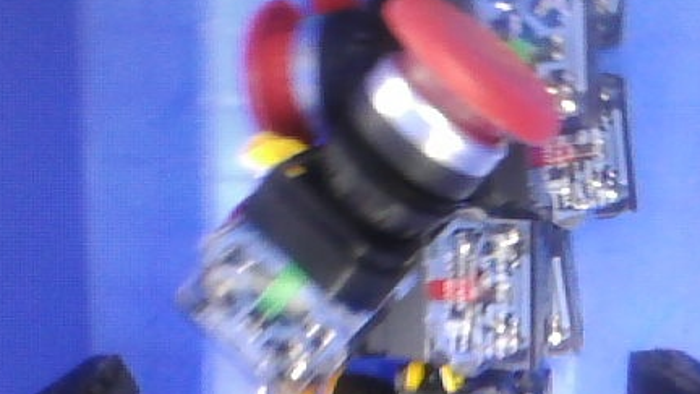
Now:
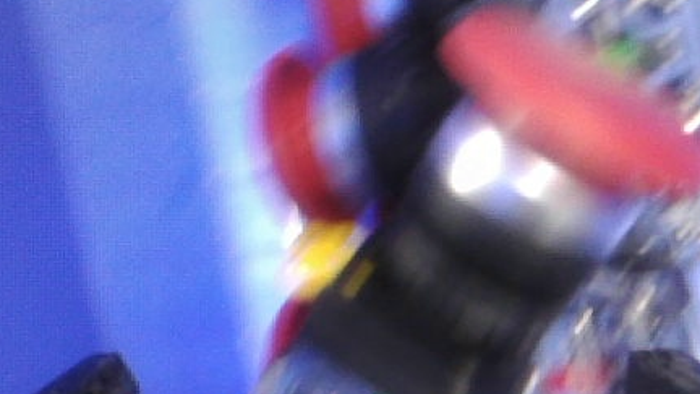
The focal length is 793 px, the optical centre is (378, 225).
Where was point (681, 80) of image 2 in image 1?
[561, 73]
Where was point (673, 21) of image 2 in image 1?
[564, 29]
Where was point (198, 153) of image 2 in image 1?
[196, 79]
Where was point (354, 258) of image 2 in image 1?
[296, 155]
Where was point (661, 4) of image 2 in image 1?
[558, 14]
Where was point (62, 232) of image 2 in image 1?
[69, 126]
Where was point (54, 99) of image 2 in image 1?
[82, 12]
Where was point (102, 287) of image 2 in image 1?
[95, 180]
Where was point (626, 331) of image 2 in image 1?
[494, 258]
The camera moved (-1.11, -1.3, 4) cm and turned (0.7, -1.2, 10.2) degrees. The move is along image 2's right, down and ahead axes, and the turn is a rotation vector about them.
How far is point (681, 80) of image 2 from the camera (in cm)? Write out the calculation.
Match in image 1: (561, 73)
Lens distortion: small
Corrected for the turn = (561, 73) rotated by (-0.7, 1.2, -10.2) degrees = (549, 51)
Parallax in x = 549 − 681 = -132 px
Pixels from centre = 549 − 378 = 171 px
Depth = (focal length × move right − pixels from centre × move ahead) ÷ parallax = (793 × (-1.11) − 171 × 4) ÷ (-132) = (-880.23 − 684) ÷ (-132) = -1564.23 ÷ (-132) = 11.9 cm
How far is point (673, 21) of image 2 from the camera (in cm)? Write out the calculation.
Match in image 1: (564, 29)
Lens distortion: small
Corrected for the turn = (564, 29) rotated by (-0.7, 1.2, -10.2) degrees = (544, 7)
Parallax in x = 544 − 673 = -129 px
Pixels from centre = 544 − 378 = 166 px
Depth = (focal length × move right − pixels from centre × move ahead) ÷ parallax = (793 × (-1.11) − 166 × 4) ÷ (-129) = (-880.23 − 664) ÷ (-129) = -1544.23 ÷ (-129) = 12.0 cm
